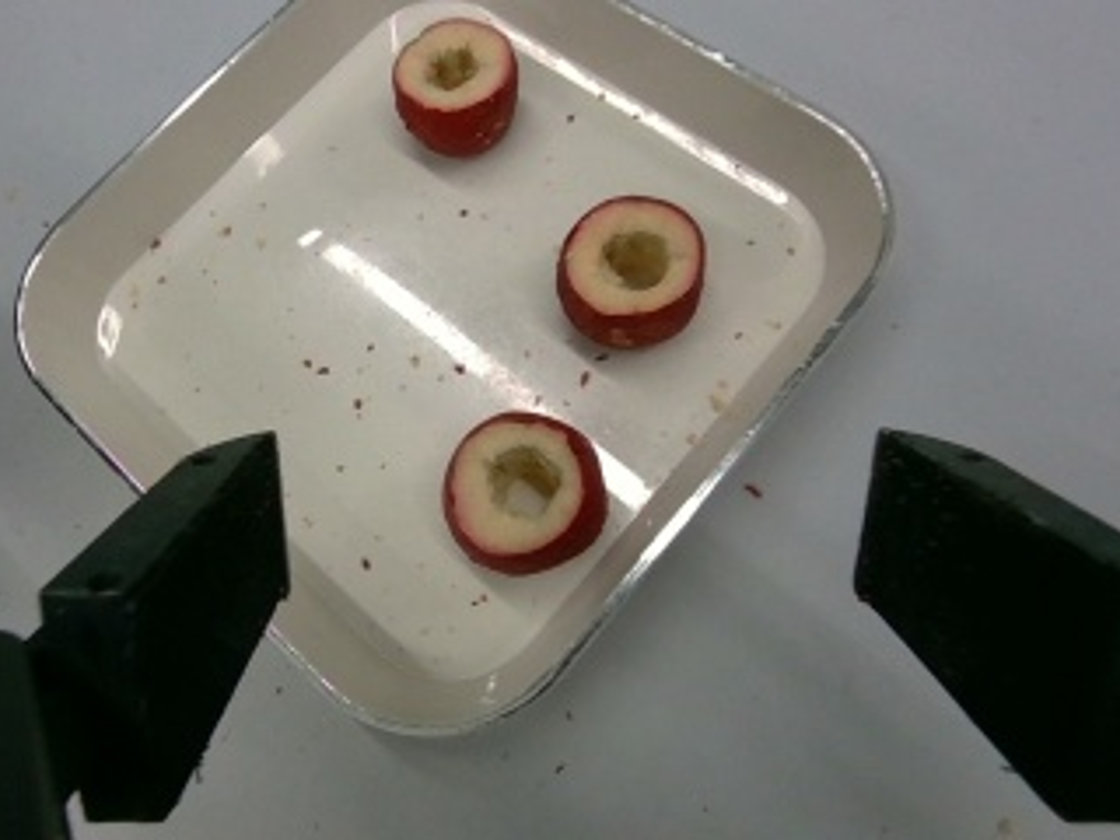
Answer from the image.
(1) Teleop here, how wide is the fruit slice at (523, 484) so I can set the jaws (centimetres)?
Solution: about 2.9 centimetres
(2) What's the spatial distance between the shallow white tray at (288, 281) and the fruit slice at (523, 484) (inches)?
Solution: about 3.1 inches
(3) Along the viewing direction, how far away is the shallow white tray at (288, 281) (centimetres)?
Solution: about 18.0 centimetres
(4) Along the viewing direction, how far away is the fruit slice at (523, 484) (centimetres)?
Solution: about 14.7 centimetres
